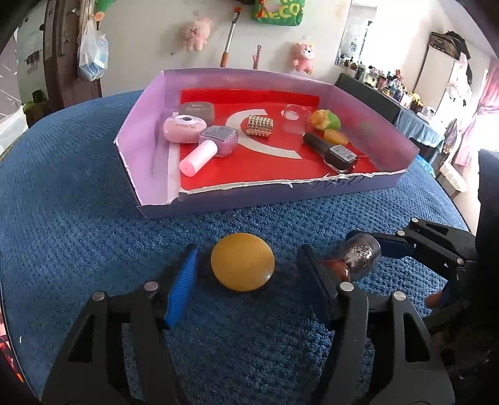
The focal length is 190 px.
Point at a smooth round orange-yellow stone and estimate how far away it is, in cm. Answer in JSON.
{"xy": [242, 261], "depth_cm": 10.3}
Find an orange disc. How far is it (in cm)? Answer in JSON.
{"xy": [335, 135], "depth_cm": 23.8}
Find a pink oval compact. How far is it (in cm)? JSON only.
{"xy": [184, 127], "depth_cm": 18.7}
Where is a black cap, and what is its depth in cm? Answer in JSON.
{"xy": [330, 153], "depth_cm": 20.5}
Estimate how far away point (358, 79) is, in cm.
117.5
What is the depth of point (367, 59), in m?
1.155
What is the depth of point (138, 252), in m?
0.115
